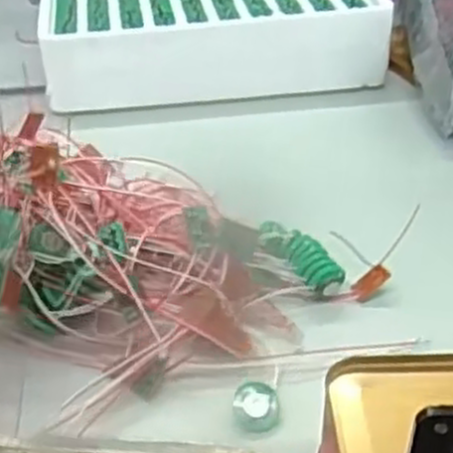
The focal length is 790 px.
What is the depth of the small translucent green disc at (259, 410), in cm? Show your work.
Edges: (255, 380), (255, 434)
Physical size ≈ 3.1 cm
Size in pixels = 434 − 380 = 54 px
Depth = focal length × physical size ÷ size in pixels = 790 × 3.1 ÷ 54 = 45.4 cm
